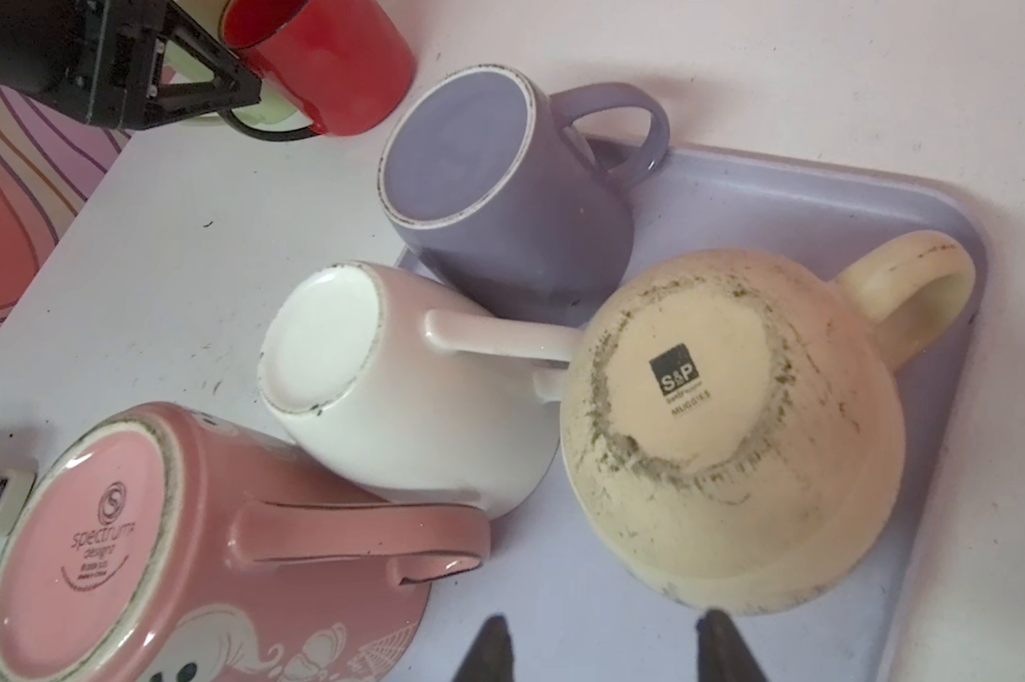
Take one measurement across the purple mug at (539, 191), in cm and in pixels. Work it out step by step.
Physical size ≈ 11.0 cm
Edges: (391, 137), (635, 227)
Size in pixels = √((635 − 391)² + (227 − 137)²) = 260 px
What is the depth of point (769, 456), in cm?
14.7
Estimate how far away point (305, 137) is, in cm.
43.9
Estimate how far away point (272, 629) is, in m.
0.200
